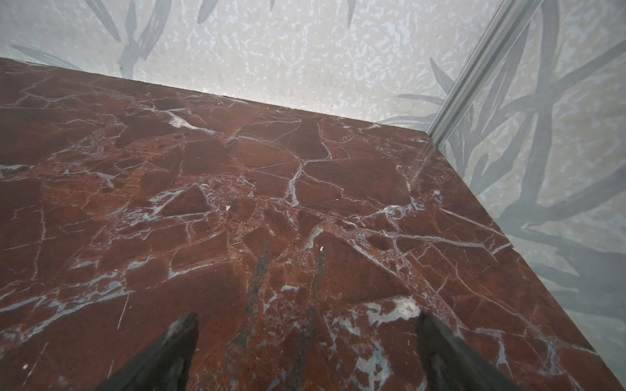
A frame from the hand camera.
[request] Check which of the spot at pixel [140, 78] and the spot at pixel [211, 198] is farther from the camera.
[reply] The spot at pixel [140, 78]
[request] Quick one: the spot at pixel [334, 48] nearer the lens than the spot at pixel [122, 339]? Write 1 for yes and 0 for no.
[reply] 0
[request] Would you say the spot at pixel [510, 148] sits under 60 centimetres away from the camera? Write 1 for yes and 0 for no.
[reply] 1
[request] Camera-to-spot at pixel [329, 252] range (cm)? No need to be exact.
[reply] 21 centimetres
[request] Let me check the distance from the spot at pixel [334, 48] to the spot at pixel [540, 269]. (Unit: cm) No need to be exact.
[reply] 43 centimetres
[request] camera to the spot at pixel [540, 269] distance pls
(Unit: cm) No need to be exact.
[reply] 29 centimetres
